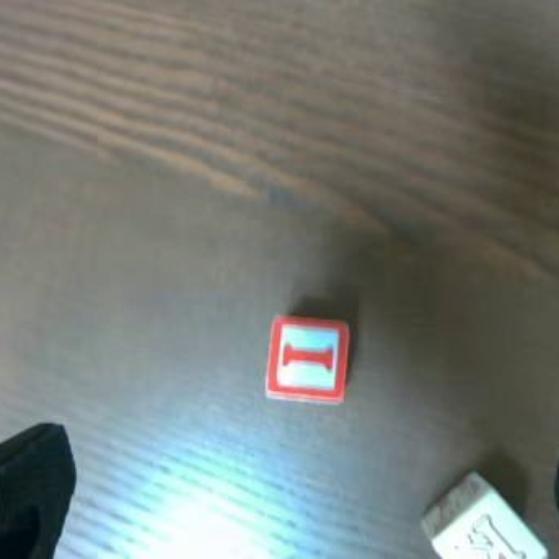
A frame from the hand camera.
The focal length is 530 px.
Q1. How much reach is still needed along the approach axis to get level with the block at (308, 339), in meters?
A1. 0.10

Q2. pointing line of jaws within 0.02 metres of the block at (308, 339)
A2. nope

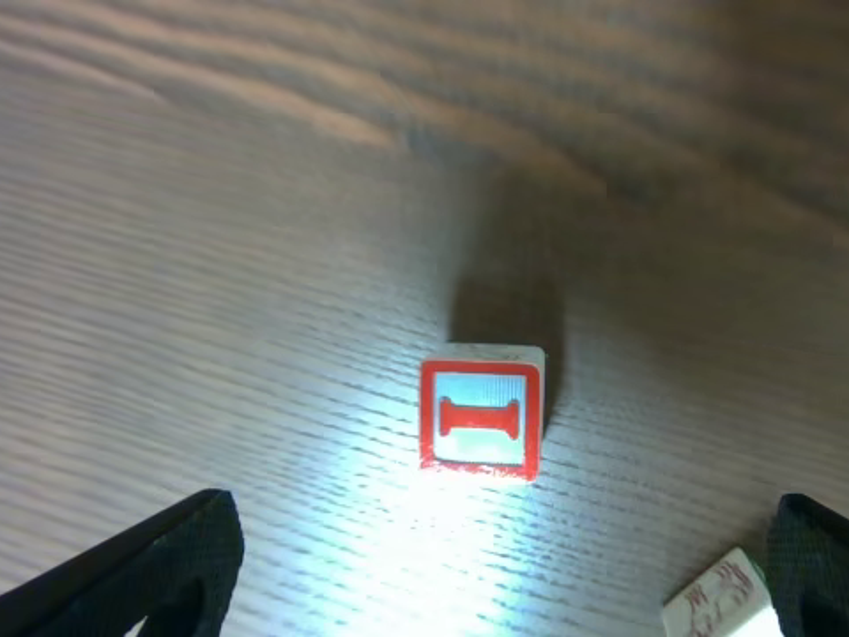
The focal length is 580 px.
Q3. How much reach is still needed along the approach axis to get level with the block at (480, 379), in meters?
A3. 0.05

